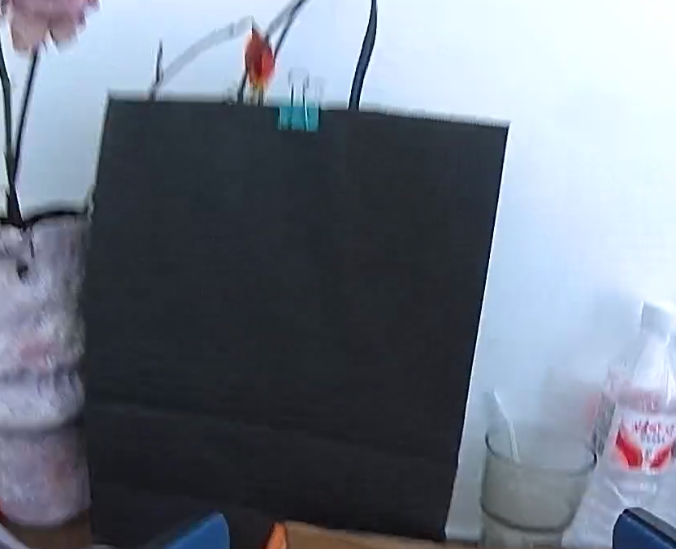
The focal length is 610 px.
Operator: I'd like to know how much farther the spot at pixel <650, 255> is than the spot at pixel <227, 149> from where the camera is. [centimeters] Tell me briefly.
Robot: 6.9 cm farther.
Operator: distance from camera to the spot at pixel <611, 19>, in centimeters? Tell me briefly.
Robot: Maybe 40.2 cm.
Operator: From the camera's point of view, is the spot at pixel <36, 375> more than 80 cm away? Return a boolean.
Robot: False
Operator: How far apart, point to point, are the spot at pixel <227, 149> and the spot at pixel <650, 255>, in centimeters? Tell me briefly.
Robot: roughly 31.8 cm
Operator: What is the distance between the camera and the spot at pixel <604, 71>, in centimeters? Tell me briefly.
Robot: Roughly 41.0 cm.
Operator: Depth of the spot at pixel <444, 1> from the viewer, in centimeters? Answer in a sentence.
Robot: That's 41.8 cm.
